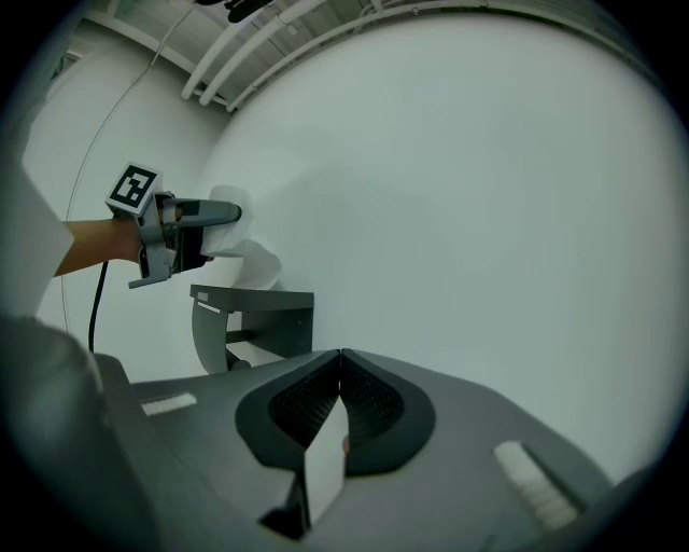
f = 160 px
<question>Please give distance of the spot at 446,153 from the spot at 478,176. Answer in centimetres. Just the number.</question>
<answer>5.8</answer>
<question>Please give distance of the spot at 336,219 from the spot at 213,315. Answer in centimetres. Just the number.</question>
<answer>22.2</answer>
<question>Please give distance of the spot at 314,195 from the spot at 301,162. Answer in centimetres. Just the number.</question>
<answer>11.5</answer>
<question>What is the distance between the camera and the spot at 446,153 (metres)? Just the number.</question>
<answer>0.182</answer>
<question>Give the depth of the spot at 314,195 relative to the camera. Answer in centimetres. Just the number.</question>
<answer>27.8</answer>
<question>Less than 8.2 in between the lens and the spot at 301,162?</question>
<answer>No</answer>
